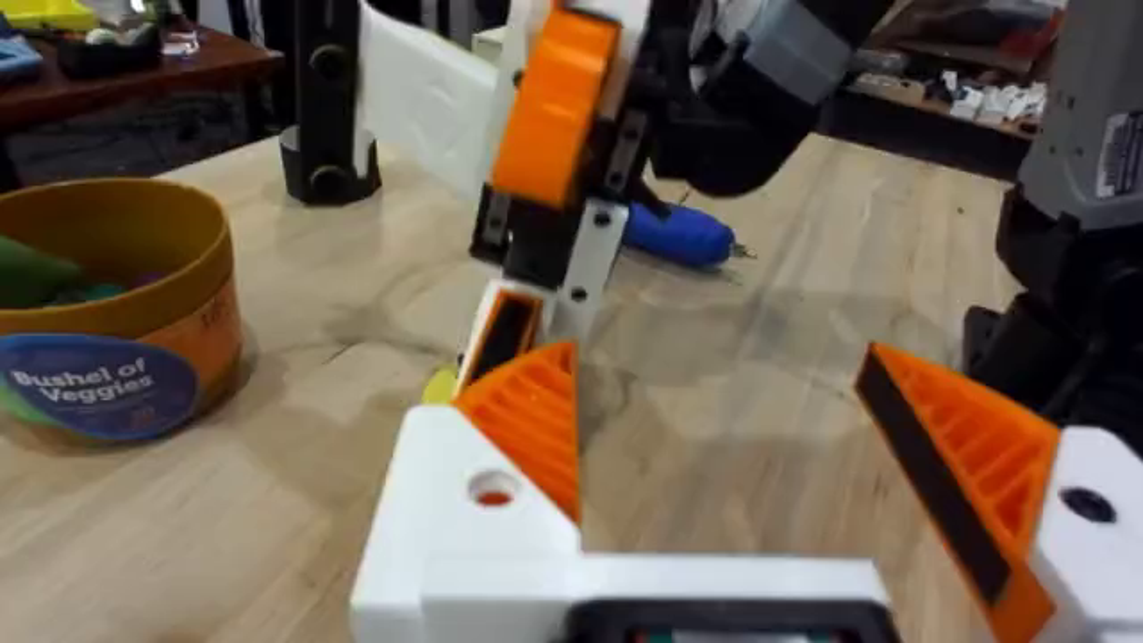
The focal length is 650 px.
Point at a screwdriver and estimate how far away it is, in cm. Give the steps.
Position in the image: (688, 233)
Opposite edges: (681, 262), (699, 210)
Span in the image = √((699 - 681)² + (262 - 210)²) = 55 px
Physical span ≈ 4.7 cm
Distance from the camera = focal length · physical span / span in the image = 650 · 4.7 / 55 = 55.5 cm
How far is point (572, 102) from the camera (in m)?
0.215
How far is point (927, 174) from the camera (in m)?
0.835
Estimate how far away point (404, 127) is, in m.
0.310
